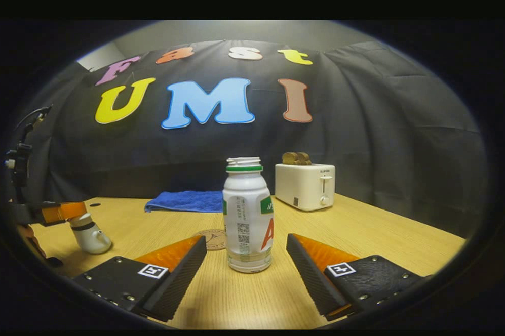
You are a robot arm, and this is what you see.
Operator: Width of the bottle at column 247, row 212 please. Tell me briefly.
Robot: The width of the bottle at column 247, row 212 is 5.0 centimetres.
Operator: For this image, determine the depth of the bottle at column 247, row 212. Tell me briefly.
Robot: The estimated depth of the bottle at column 247, row 212 from the camera is 15.7 centimetres.
